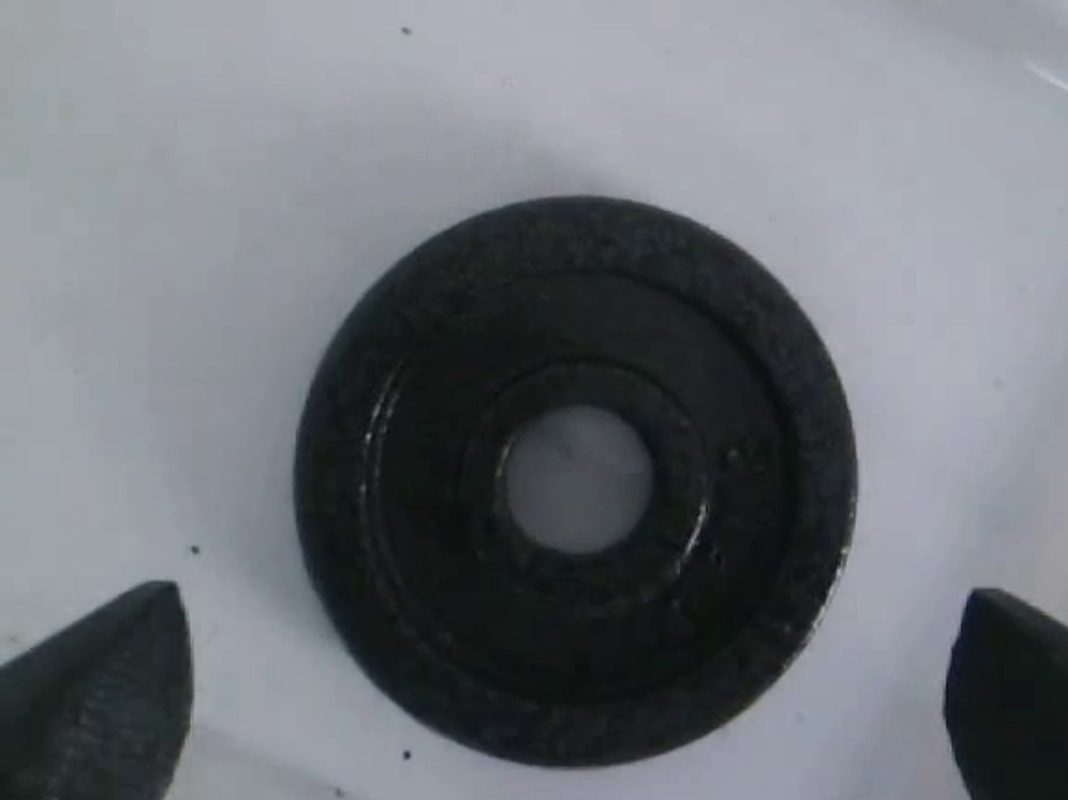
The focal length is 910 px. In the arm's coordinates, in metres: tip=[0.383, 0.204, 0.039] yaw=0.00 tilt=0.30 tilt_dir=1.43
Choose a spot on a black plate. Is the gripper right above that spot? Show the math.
Black plate: at (575, 477)
Spot straight below the gripper: (573, 582)
Error right in the picture ≈ 0.000 m
Error up in the picture ≈ 0.017 m
Picture right, in the arm's axes = (cos(yaw), sin(yaw)) = (cos(0.00), sin(0.00)) = (1.000, 0.000)
Picture up, in the arm's axes = (-sin(yaw), cos(yaw)) = (0.000, 1.000)
Move = error right · picture right + error up · picture up = 0.000 · (1.000, 0.000) + 0.017 · (0.000, 1.000) = (0.000, 0.017) m
Goal = tip + move = (0.383, 0.204) + (0.000, 0.017) = (0.383, 0.221) m
Length of the move = √(0.000² + 0.017²) = 0.017 m
Lined up (within 0.02 m)? 0.017 < 0.02, so yes
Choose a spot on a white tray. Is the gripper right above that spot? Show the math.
White tray: at (222, 167)
Spot straight below the gripper: (573, 582)
Error right in the picture ≈ -0.061 m
Error up in the picture ≈ 0.069 m
Picture right, in the arm's axes = (cos(yaw), sin(yaw)) = (cos(0.00), sin(0.00)) = (1.000, 0.000)
Picture up, in the arm's axes = (-sin(yaw), cos(yaw)) = (0.000, 1.000)
Move = error right · picture right + error up · picture up = -0.061 · (1.000, 0.000) + 0.069 · (0.000, 1.000) = (-0.061, 0.069) m
Goal = tip + move = (0.383, 0.204) + (-0.061, 0.069) = (0.322, 0.273) m
Length of the move = √((-0.061)² + 0.069²) = 0.092 m
Lined up (within 0.02 m)? 0.092 ≥ 0.02, so no
